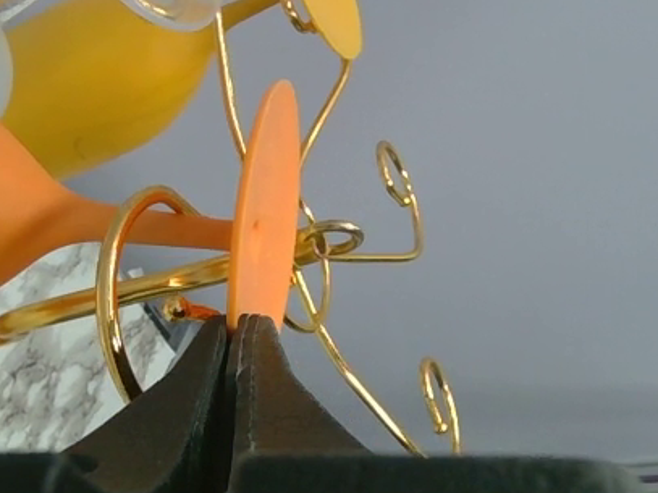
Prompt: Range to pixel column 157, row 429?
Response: Around 83 mm.

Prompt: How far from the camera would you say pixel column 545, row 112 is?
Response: The camera is 533 mm from pixel column 545, row 112.

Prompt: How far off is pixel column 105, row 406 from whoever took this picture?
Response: It's about 597 mm away.

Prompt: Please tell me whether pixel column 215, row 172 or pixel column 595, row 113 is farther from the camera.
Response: That would be pixel column 215, row 172.

